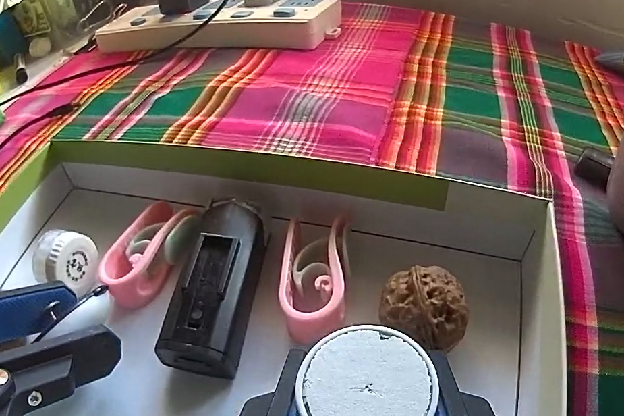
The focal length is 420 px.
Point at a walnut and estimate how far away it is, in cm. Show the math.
Position in the image: (423, 303)
Edges: (387, 281), (466, 326)
Span in pixels = √((466 − 387)² + (326 − 281)²) = 91 px
True span ≈ 2.8 cm
Depth = focal length × true span ÷ span in pixels = 420 × 2.8 ÷ 91 = 12.9 cm
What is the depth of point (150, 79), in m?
0.279
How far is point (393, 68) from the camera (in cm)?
27.5
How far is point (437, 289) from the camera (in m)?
0.124
